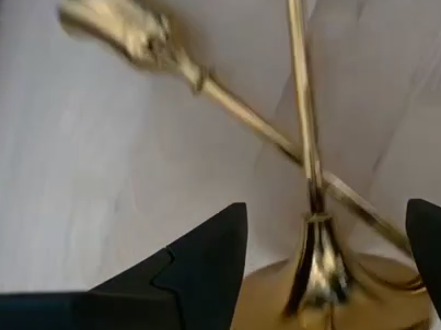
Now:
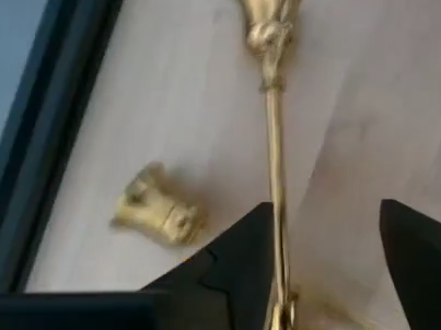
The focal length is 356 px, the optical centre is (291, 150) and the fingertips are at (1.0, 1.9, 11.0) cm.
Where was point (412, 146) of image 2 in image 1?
[418, 31]
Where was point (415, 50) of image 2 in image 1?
out of view
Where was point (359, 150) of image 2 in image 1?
[353, 33]
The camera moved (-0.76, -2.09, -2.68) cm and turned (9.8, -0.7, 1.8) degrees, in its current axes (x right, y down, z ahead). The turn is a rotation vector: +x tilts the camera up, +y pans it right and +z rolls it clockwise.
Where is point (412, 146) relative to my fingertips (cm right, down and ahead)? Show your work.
Match in image 1: (418, 31)
Lens distortion: small
Without the rotation = (418, 31) rotated by (-9.8, 0.7, -1.8) degrees = (415, 91)
Parallax in y = 91 - 146 = -55 px
Pixels from centre = 91 - 150 = -59 px
Depth = (focal length * move down - pixels from centre * move ahead) / parallax = (356 * (-2.09) - (-59) * (-2.68)) / (-55) = (-744.04 - 158.12) / (-55) = -902.16 / (-55) = 16.4 cm
Right of the camera = (x - centre x) * depth / focal length = (412 - 291) * 16.4 / 356 = 5.6 cm
Down from the camera = (y - centre y) * depth / focal length = (146 - 150) * 16.4 / 356 = -0.2 cm
Offset = (right, down, depth) - fingertips = (5.6, -0.2, 16.4) - (1.0, 1.9, 11.0) = (4.6, -2.1, 5.4) cm
If I closed now, would that point be between the fingertips? no
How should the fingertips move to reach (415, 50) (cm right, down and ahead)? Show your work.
Match in image 1: out of view, so can't triangulate
Estimated depth: about 16.2 cm
Right of the camera = (x - centre x) * depth / focal length = (415 - 291) * 16.2 / 356 = 5.6 cm
Down from the camera = (y - centre y) * depth / focal length = (50 - 150) * 16.2 / 356 = -4.6 cm
Offset = (right, down, depth) - fingertips = (5.6, -4.6, 16.2) - (1.0, 1.9, 11.0) = (4.6, -6.5, 5.2) cm
If I closed now, would that point be between the fingertips? no
